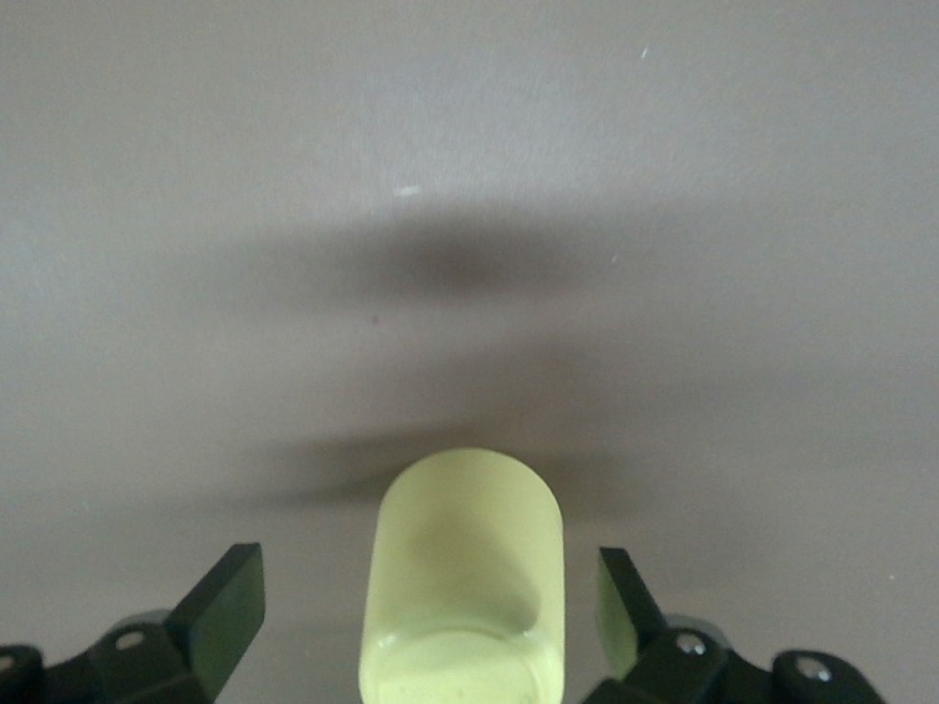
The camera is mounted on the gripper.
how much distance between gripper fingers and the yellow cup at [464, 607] ~0.7 inches
